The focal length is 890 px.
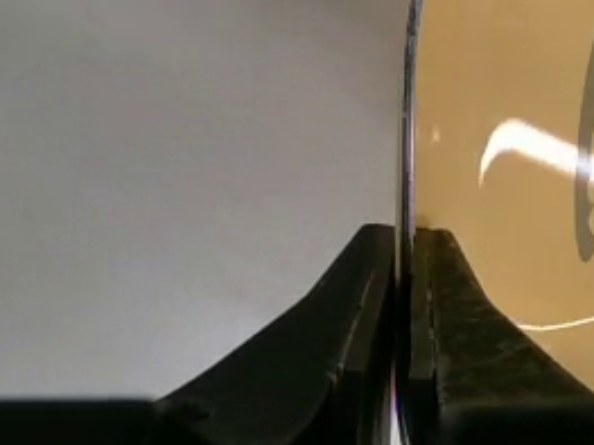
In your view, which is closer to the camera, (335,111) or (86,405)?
(86,405)

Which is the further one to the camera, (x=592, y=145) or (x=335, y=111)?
(x=335, y=111)

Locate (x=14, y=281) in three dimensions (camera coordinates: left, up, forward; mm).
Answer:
(61, -12, 207)

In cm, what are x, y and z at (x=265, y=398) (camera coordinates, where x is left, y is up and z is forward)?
(0.3, -1.5, 8.1)

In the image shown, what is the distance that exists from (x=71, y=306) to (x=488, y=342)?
136 mm

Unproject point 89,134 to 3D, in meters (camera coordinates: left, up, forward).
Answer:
(0.043, 0.019, 0.194)

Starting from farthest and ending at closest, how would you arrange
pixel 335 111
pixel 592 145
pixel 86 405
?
pixel 335 111 → pixel 592 145 → pixel 86 405

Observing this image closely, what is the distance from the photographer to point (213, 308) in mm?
211

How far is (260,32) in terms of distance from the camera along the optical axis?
0.186 m

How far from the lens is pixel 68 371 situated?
217 millimetres

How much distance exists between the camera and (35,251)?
20.5 centimetres

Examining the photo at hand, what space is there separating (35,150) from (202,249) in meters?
0.041

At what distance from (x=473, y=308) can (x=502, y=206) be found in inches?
2.39

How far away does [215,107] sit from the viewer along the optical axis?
0.631ft

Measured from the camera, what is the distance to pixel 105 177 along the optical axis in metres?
0.198

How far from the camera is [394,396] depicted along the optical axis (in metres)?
0.124

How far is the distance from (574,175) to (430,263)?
5.2 cm

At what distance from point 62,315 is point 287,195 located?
58mm

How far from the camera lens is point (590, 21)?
14.7cm

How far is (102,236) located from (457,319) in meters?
0.120

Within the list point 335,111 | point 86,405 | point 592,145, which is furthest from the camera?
point 335,111

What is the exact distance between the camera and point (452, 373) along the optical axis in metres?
0.085
